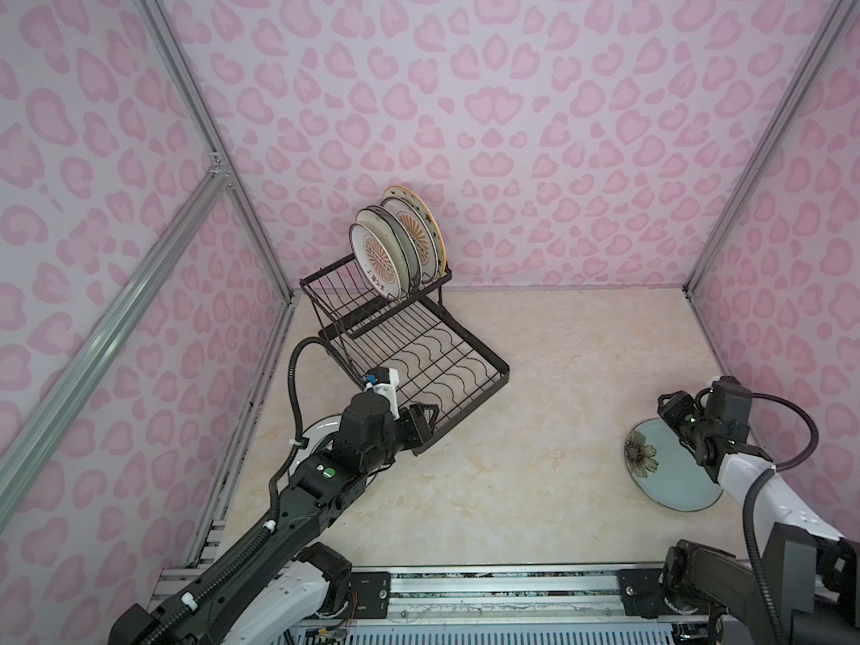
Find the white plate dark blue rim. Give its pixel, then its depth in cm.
(404, 236), 82.3 cm
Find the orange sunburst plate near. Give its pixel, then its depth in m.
(372, 261), 0.959 m
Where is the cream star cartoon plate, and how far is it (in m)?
(390, 192), 0.901 m
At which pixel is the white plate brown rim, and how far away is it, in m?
(369, 218), 0.835 m
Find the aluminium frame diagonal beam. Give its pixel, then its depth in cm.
(84, 347), 61.4 cm
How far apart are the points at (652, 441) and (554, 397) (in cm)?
23.0
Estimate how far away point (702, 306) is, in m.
1.236
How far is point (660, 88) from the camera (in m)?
0.861
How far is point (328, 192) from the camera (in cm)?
102.8
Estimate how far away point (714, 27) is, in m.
0.781
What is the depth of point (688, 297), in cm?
123.9
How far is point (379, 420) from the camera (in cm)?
59.9
